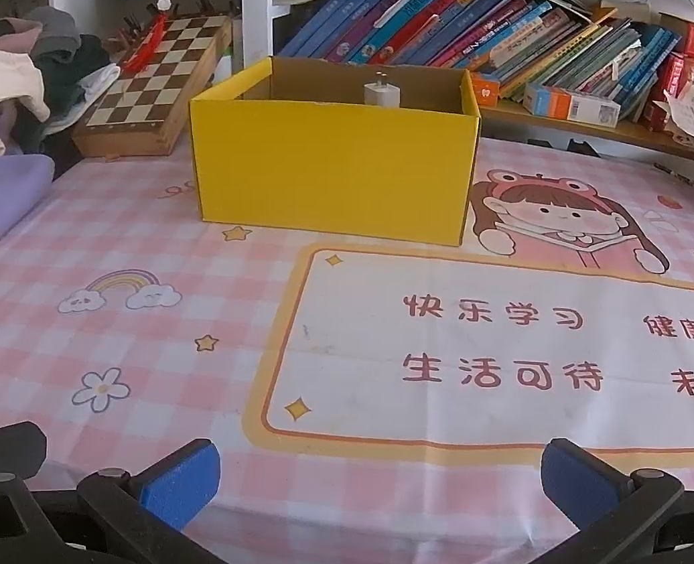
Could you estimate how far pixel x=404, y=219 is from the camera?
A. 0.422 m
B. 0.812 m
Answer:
A
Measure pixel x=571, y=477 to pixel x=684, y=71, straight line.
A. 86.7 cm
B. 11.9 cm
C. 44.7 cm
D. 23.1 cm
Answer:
A
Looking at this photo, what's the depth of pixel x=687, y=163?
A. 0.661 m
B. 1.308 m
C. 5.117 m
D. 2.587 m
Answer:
A
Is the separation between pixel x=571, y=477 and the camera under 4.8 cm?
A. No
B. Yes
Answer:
A
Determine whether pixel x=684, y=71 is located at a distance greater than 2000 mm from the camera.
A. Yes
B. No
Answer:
B
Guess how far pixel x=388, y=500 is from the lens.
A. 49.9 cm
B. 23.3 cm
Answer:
B
